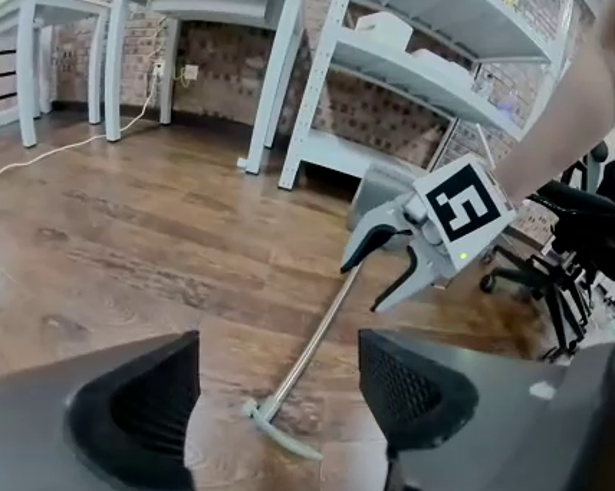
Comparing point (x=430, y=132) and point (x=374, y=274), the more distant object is point (x=430, y=132).
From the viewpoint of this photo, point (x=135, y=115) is 108.8 cm away.
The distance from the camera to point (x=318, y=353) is 35.7 cm.
